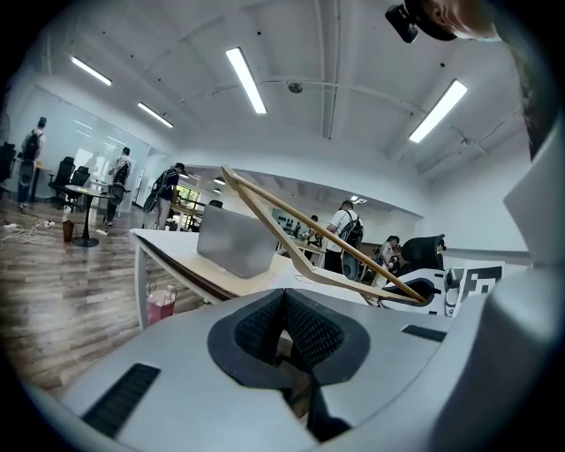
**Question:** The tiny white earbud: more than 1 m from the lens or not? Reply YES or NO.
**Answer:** I'd need a view that shows the tiny white earbud, and this one doesn't.

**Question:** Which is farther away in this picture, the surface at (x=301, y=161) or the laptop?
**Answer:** The surface at (x=301, y=161) is farther.

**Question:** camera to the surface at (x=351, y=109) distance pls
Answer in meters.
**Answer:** 2.21 m, roughly.

